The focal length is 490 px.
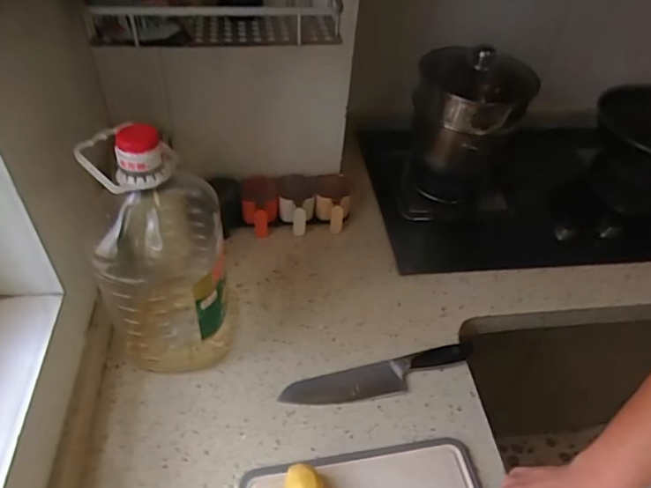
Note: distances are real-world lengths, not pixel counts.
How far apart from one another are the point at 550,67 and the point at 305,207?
0.650 metres

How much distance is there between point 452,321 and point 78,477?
55.3 cm

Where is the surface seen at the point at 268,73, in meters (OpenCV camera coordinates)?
(-0.076, -0.228, 0.661)

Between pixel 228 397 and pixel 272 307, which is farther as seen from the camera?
pixel 272 307

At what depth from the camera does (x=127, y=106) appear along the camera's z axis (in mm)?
764

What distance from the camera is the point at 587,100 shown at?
1157 mm

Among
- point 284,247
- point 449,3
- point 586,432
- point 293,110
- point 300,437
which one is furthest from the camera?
point 586,432

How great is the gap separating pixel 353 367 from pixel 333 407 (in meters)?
0.070

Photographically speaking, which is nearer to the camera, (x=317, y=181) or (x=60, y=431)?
(x=60, y=431)

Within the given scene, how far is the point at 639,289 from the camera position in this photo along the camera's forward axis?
2.783 ft

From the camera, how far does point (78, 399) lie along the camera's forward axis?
0.604 m

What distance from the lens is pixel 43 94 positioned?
720 mm

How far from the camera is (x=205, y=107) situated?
74.1 centimetres

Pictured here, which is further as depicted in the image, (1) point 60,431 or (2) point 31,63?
(2) point 31,63

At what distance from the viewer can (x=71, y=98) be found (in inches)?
28.89

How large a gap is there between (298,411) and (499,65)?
62.4cm

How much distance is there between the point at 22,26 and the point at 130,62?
13.0 centimetres

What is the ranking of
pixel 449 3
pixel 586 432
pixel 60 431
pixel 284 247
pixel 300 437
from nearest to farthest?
pixel 60 431 → pixel 300 437 → pixel 284 247 → pixel 449 3 → pixel 586 432

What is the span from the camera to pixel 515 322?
829 mm

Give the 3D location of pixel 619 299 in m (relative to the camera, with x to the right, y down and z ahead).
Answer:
(0.497, 0.095, 0.835)

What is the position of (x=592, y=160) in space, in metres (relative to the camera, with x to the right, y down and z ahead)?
(0.617, -0.193, 1.143)

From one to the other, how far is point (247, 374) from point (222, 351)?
0.055m

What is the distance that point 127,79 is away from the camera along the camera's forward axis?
2.335 ft
